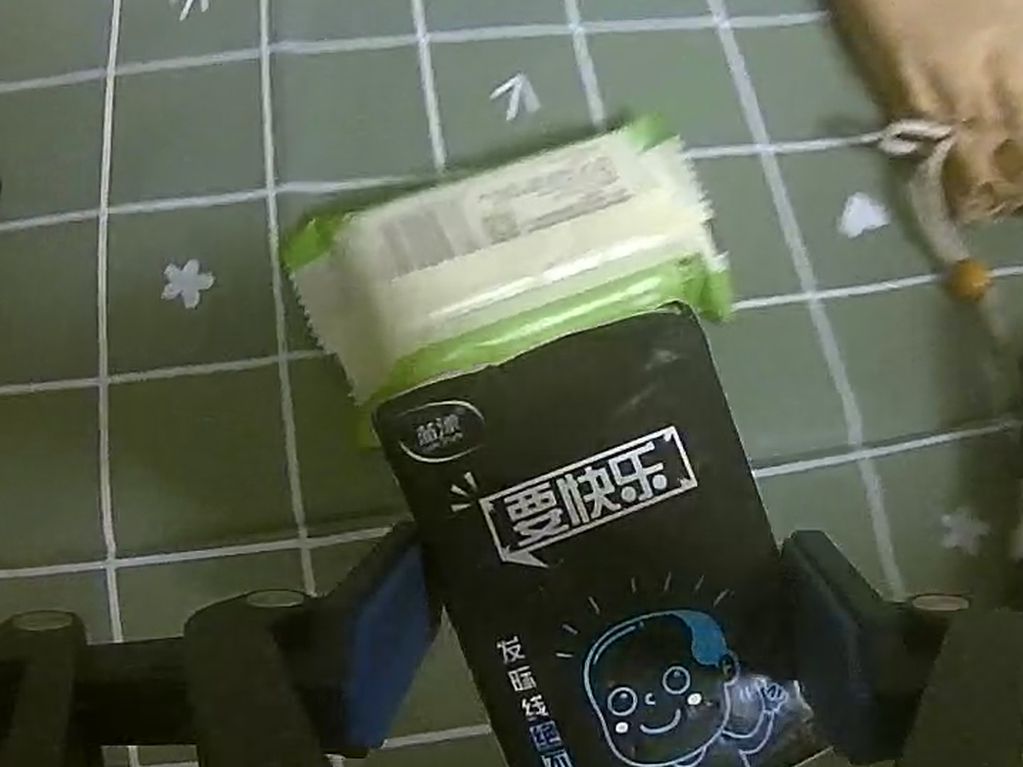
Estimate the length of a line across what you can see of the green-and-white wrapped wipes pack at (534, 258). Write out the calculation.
True span ≈ 10.8 cm
Opposite edges: (308, 322), (711, 210)
Span in the image = √((711 - 308)² + (322 - 210)²) = 418 px
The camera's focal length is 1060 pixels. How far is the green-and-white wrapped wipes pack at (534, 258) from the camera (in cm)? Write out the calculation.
Distance from the camera = focal length · true span / span in the image = 1060 · 10.8 / 418 = 27.4 cm
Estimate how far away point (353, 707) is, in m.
0.096
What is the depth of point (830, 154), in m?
0.317
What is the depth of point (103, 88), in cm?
28.3
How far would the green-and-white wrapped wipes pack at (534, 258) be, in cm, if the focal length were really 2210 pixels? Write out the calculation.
Distance from the camera = focal length · true span / span in the image = 2210 · 10.8 / 418 = 57.1 cm
